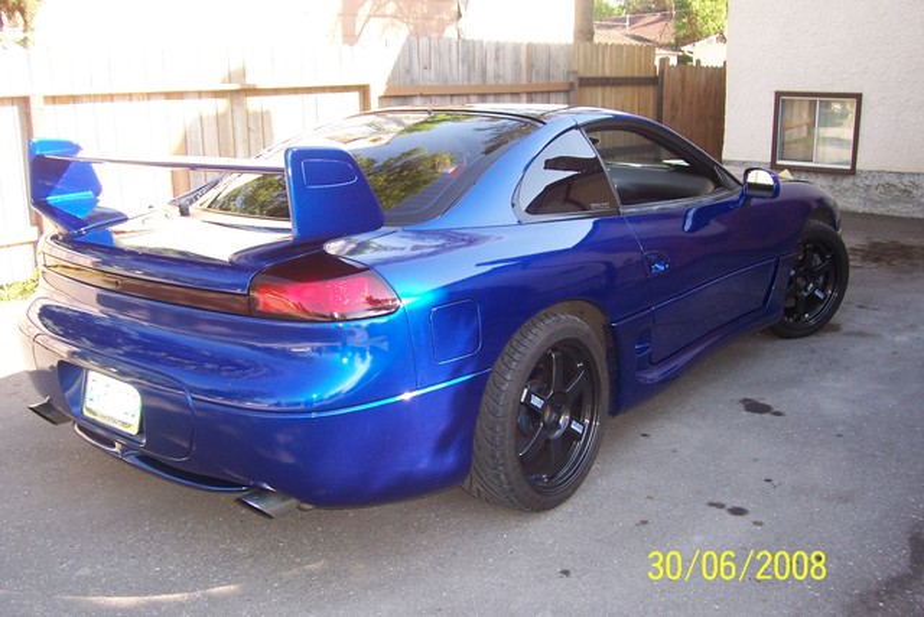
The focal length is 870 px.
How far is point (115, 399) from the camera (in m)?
2.591
